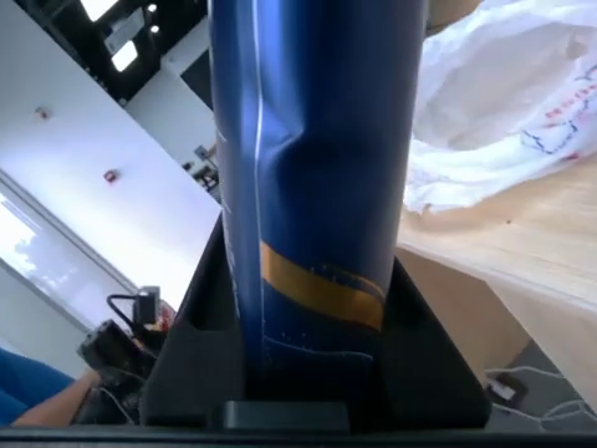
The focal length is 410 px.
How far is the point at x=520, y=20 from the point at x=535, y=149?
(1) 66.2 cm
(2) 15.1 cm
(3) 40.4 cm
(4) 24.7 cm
4
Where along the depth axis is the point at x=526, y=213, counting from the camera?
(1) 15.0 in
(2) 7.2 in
1
